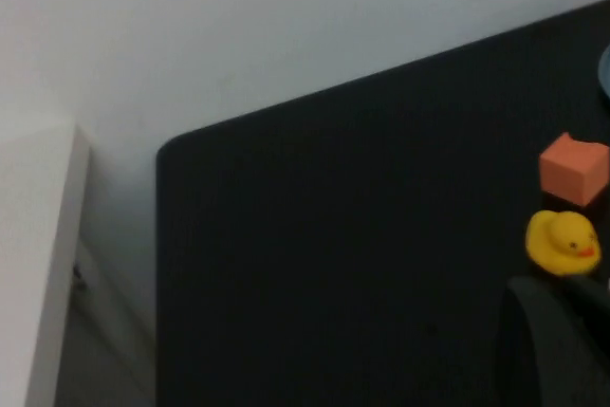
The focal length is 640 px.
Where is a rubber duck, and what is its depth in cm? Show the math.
Position in the image: (562, 242)
Edges: (524, 243), (598, 243)
Apparent size = 598 - 524 = 74 px
Real size ≈ 5.3 cm
Depth = focal length × real size / apparent size = 640 × 5.3 / 74 = 45.8 cm
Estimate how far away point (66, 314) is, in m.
0.580
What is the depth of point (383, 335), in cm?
48.7
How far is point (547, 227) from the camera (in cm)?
49.3
